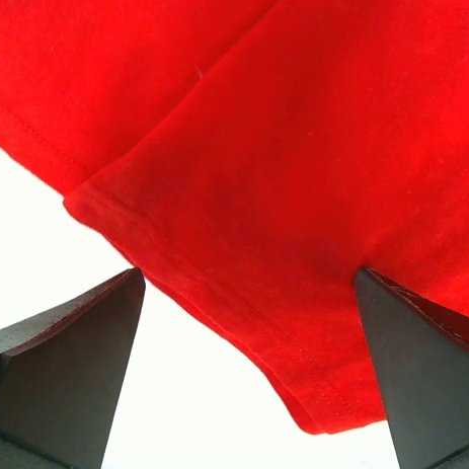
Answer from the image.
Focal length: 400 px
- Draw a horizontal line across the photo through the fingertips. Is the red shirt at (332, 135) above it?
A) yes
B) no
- A
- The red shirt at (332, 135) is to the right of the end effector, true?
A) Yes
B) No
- A
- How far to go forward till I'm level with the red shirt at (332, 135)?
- 1.2 centimetres
